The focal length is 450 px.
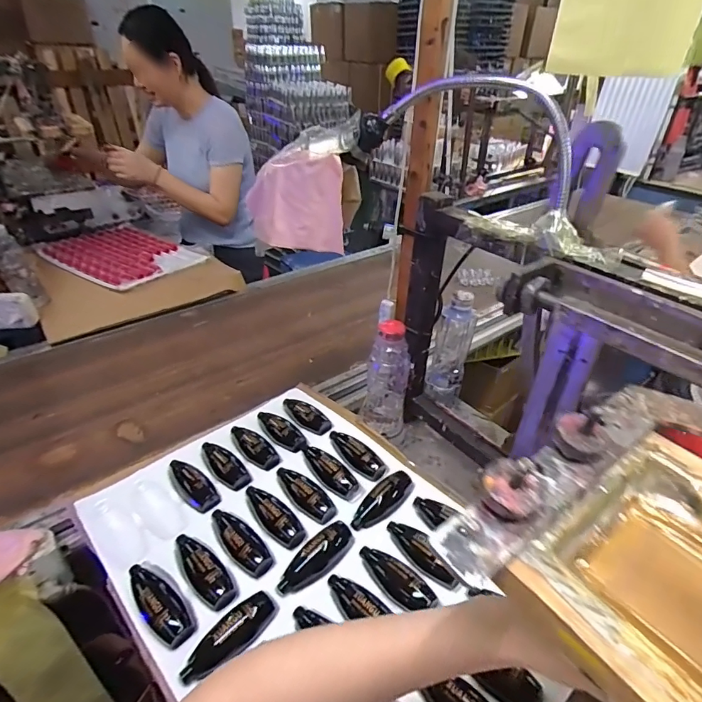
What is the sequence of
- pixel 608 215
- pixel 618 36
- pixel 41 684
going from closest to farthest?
1. pixel 618 36
2. pixel 41 684
3. pixel 608 215

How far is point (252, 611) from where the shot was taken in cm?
48.4

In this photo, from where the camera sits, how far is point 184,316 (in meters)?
1.195

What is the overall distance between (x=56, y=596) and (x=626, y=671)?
721 millimetres

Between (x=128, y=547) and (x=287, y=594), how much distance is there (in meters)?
0.207

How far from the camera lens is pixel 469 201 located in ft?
6.929

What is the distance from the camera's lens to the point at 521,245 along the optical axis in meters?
0.485

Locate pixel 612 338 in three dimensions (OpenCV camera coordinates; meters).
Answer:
(0.221, -0.010, 0.380)

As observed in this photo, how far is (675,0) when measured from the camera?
0.330 m

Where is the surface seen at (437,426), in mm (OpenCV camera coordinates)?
(138, 119, 715)

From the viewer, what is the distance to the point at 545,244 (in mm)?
456

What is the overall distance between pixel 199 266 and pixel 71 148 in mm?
544

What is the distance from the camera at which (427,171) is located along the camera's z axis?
22.47 inches

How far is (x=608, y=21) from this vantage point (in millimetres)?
348

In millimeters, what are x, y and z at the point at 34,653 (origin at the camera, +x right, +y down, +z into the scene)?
(-468, 449, 666)

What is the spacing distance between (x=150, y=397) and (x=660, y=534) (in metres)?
0.872

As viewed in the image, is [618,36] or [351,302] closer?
[618,36]

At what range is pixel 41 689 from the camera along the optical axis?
0.700m

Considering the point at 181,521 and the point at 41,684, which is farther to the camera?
the point at 41,684

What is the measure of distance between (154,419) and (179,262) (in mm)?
691

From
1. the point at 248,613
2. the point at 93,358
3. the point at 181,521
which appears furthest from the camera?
the point at 93,358

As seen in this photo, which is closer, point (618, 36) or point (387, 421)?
point (618, 36)

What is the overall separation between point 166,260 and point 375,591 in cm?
122.1
